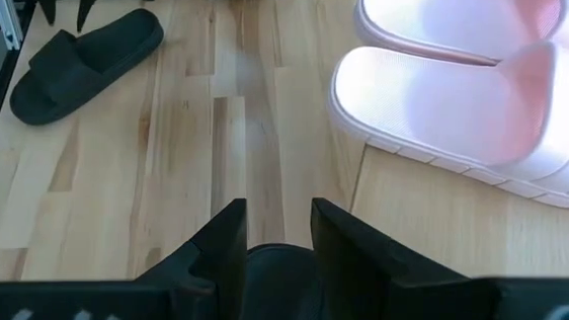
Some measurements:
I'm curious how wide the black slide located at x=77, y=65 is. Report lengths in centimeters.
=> 9.7 centimeters
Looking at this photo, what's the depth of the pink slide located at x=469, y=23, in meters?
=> 0.266 meters
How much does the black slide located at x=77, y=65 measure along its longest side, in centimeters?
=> 23.7 centimeters
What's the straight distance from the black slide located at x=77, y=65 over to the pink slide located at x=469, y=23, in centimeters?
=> 44.2 centimeters
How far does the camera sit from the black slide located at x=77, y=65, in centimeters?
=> 43.3 centimeters
